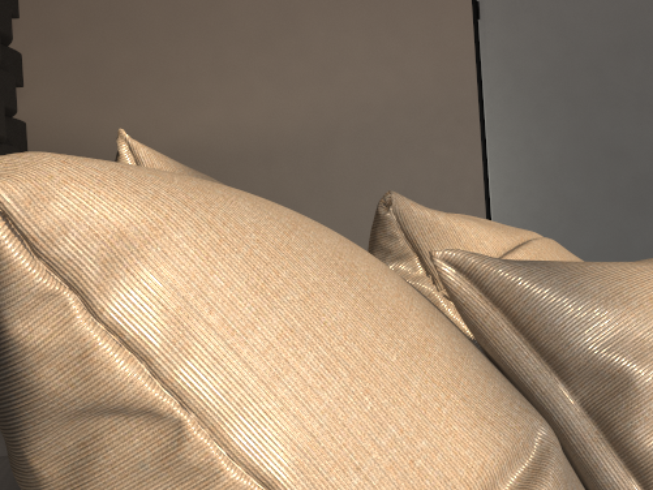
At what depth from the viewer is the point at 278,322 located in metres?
0.67

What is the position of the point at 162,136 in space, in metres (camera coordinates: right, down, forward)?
(-0.50, -0.34, 3.67)

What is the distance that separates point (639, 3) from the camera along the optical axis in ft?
12.8

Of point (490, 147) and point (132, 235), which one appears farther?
point (490, 147)

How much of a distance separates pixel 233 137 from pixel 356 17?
555 millimetres

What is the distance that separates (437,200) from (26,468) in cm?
309

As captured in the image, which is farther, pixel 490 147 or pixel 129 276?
pixel 490 147

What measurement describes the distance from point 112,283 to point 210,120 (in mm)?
3087

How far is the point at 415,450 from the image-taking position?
2.28 feet

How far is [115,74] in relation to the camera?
3668 mm

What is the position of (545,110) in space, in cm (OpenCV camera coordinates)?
(74, -46, 384)

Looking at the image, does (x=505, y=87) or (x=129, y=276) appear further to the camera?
(x=505, y=87)

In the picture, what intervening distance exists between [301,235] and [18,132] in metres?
2.82

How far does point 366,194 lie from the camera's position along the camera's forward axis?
3721 mm

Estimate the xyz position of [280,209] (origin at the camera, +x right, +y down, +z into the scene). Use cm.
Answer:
(-3, -2, 76)

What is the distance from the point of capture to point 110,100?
366cm

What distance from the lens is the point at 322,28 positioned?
3.73 meters

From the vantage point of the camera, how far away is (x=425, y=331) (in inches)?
29.8

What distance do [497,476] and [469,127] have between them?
310 cm

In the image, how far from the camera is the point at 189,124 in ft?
12.1
